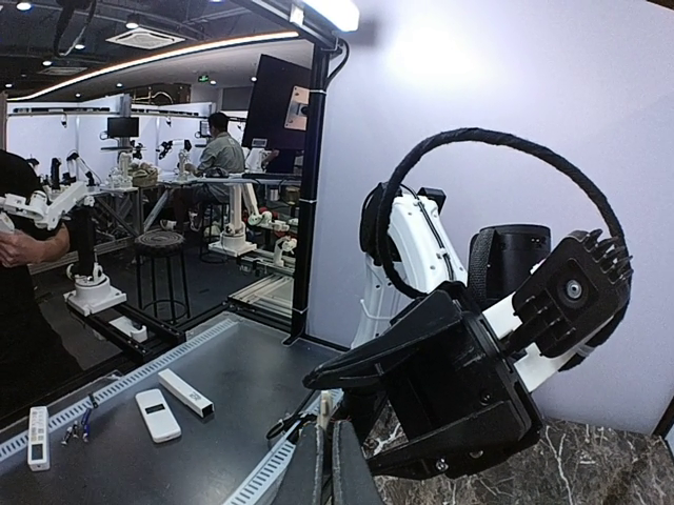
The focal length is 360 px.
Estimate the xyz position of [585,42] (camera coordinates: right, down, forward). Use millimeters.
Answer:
(506, -414, 498)

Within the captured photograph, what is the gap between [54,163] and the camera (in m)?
2.306

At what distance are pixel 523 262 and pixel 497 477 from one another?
0.507 meters

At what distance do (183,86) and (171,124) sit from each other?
2.782 feet

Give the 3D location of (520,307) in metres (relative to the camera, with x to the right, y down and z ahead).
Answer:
(0.092, 0.026, 0.154)

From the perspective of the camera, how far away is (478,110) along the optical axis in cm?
63.2

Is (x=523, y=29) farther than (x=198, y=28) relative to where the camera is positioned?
No

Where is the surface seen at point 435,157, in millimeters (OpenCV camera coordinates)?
(220, -195, 694)

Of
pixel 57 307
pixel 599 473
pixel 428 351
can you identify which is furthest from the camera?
pixel 57 307

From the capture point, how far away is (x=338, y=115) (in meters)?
0.763

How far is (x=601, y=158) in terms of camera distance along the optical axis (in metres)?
0.544

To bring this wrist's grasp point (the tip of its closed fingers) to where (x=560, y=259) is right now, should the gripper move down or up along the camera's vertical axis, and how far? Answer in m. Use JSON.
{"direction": "up", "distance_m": 0.049}

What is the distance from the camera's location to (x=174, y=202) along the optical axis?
3414 millimetres

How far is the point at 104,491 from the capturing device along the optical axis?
0.392 m

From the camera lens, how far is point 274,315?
102.8 cm

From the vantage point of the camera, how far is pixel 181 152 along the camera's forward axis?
10.829 feet

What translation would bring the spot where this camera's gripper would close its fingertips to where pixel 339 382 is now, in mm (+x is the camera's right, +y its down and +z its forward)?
(6, 14, 83)

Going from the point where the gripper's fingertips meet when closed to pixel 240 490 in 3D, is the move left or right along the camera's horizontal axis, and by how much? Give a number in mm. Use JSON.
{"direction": "left", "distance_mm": 132}

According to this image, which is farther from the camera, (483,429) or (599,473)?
(599,473)

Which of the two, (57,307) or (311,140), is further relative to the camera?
(57,307)

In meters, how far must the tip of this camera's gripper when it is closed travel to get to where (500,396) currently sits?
0.101

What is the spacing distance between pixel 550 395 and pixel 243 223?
1220 millimetres

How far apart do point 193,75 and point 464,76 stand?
163.57 inches

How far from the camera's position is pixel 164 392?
2.101 feet

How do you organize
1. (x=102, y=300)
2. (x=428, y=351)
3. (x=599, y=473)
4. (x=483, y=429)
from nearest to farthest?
1. (x=483, y=429)
2. (x=428, y=351)
3. (x=599, y=473)
4. (x=102, y=300)

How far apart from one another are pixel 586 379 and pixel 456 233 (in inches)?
17.99

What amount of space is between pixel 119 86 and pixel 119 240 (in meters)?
2.803
